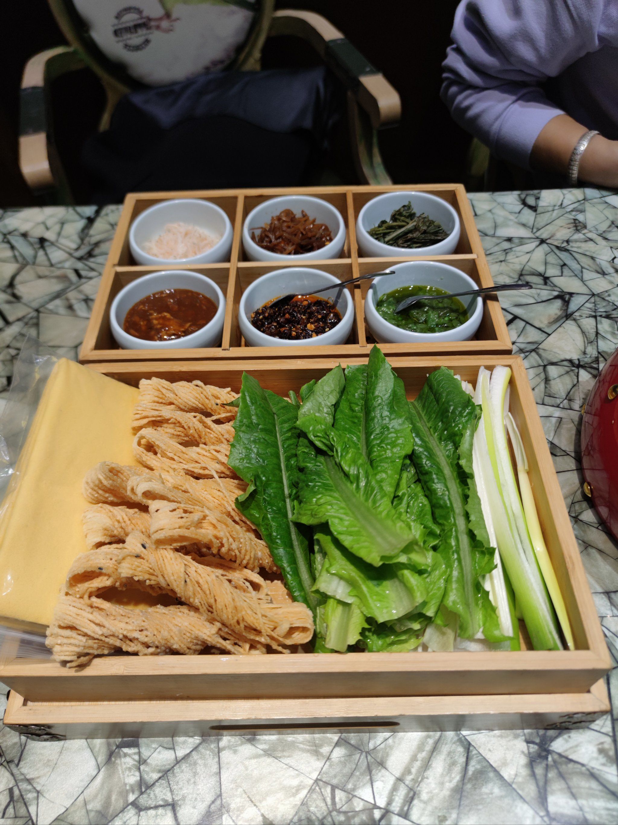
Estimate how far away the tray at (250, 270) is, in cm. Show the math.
Edge pixels: (99, 286), (493, 278)
Actual span ≈ 34.0 cm
Apparent span = √((493 − 99)² + (286 − 278)²) = 394 px
Focal length ≈ 570 px
Distance = focal length × actual span ÷ apparent span = 570 × 34.0 ÷ 394 = 49.2 cm
